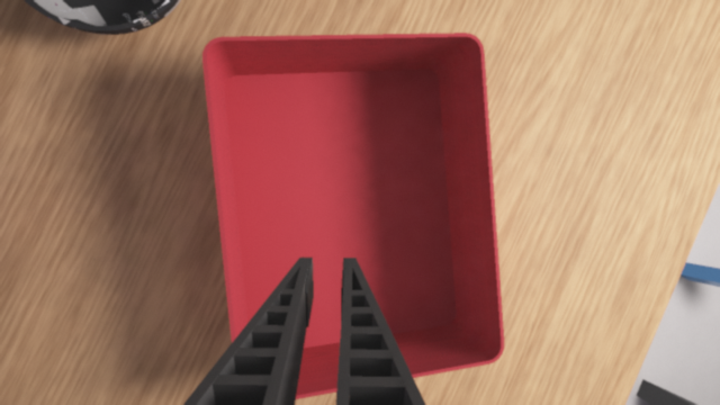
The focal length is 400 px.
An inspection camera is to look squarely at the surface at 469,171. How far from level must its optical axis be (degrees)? 0 deg
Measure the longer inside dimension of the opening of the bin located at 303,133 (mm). 324 mm
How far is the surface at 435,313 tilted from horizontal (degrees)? 0 deg
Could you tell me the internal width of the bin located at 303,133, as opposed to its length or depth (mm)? 257 mm
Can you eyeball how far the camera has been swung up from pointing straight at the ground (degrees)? 11 deg
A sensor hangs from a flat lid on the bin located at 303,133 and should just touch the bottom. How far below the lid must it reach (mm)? 109 mm
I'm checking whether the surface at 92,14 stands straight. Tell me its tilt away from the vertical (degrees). 50 deg
